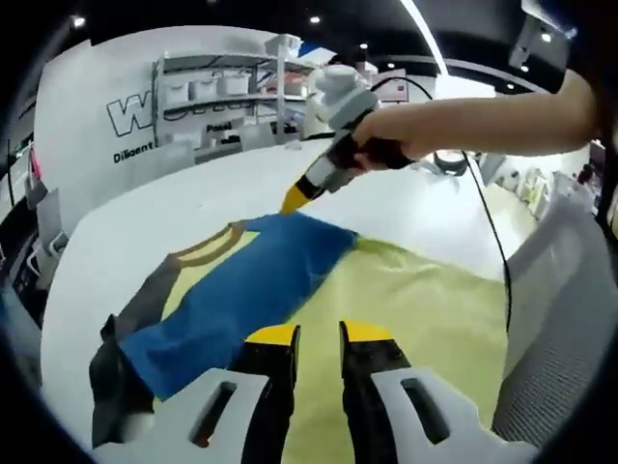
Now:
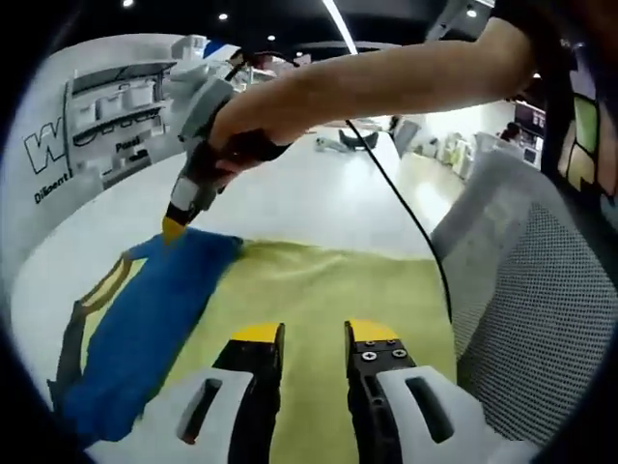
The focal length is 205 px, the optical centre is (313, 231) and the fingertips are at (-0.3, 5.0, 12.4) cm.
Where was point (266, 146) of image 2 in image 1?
[396, 155]
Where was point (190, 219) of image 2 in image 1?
[314, 198]
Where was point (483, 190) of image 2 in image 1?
[549, 234]
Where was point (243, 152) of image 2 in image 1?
[376, 154]
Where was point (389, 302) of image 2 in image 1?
[466, 309]
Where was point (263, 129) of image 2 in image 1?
[398, 141]
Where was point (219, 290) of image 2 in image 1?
[334, 273]
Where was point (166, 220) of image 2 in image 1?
[293, 191]
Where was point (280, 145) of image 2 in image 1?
[409, 158]
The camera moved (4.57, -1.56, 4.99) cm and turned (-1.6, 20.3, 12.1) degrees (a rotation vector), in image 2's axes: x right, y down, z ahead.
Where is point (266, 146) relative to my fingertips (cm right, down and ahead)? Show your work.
Match in image 1: (396, 155)
Lens distortion: too large to triangulate
Depth by eye ≈ 16.9 cm
Right of the camera ≈ -4.3 cm
Down from the camera ≈ -7.6 cm
Offset = (right, down, depth) − fingertips = (-4.3, -7.6, 16.9) − (-0.3, 5.0, 12.4) = (-4.0, -12.6, 4.5) cm
Is that point where the fingertips would close? no
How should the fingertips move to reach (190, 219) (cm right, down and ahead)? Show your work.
Match in image 1: (314, 198)
Lens distortion: too large to triangulate
Depth by eye ≈ 18.2 cm
Right of the camera ≈ -12.5 cm
Down from the camera ≈ -1.2 cm
Offset = (right, down, depth) − fingertips = (-12.5, -1.2, 18.2) − (-0.3, 5.0, 12.4) = (-12.2, -6.2, 5.8) cm
Is that point where the fingertips would close? no
